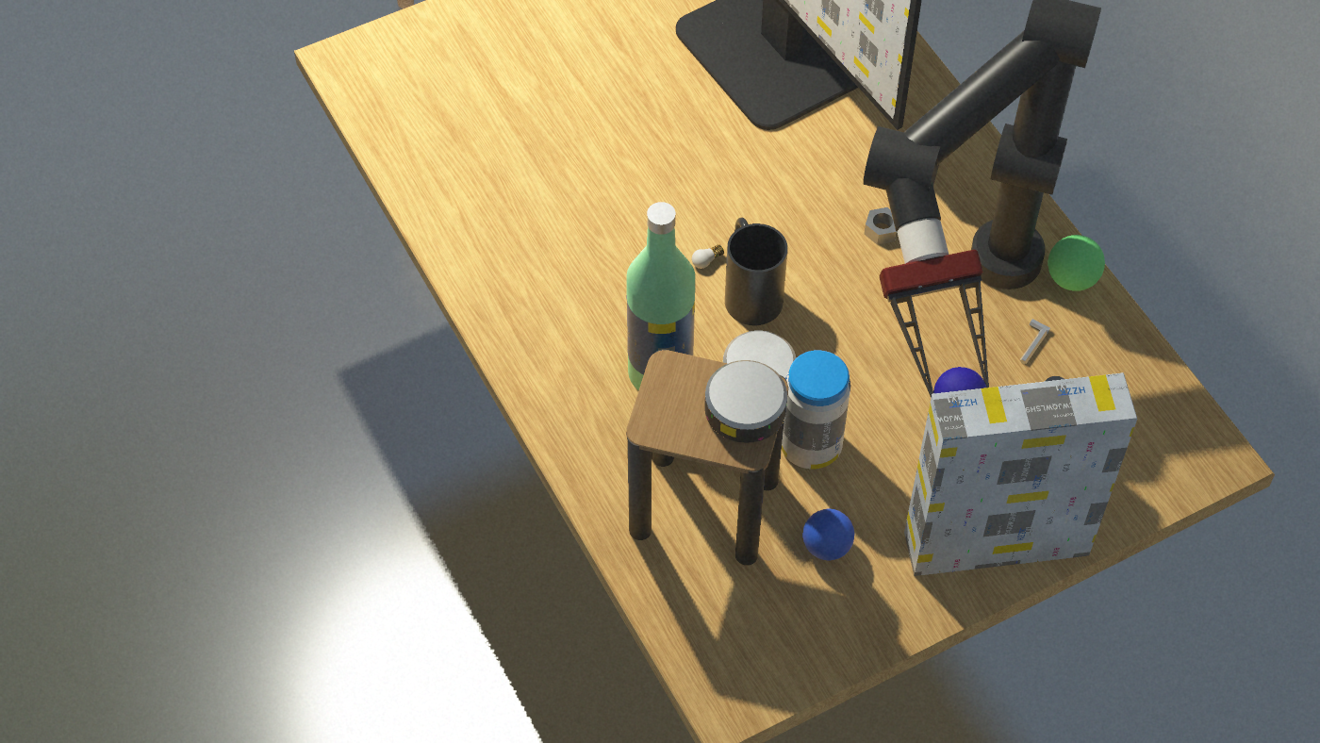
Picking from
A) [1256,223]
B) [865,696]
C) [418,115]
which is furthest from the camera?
[1256,223]

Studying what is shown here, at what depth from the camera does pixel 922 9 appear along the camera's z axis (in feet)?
12.097

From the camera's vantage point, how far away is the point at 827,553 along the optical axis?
2345 mm

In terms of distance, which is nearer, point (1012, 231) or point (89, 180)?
point (1012, 231)

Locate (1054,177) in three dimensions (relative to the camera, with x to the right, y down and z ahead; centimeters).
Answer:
(44.2, -21.7, 240.8)

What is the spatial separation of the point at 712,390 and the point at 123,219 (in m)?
1.541

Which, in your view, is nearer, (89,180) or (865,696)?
(865,696)

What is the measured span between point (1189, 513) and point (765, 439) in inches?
20.75

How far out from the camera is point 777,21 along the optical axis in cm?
273.4

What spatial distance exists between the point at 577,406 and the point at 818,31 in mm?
555

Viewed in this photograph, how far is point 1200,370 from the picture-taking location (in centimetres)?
328.3

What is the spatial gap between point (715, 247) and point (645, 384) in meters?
0.377

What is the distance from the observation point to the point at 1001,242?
2.540m

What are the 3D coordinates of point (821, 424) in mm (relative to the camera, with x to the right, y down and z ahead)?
(177, 58, 2360)

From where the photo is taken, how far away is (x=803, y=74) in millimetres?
2757

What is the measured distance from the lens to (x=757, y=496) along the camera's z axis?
7.393 feet

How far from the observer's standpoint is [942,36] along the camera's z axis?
365.4cm
